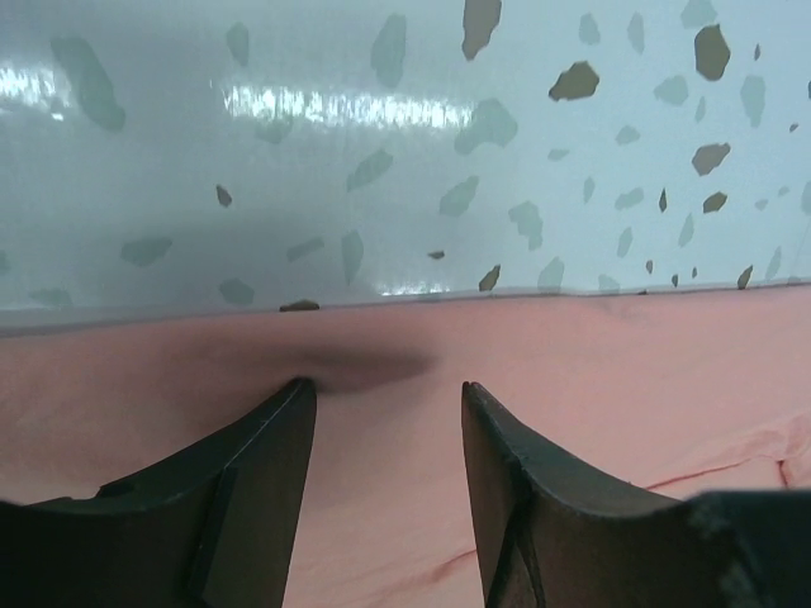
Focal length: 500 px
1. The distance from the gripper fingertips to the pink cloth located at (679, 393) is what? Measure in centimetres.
16.1
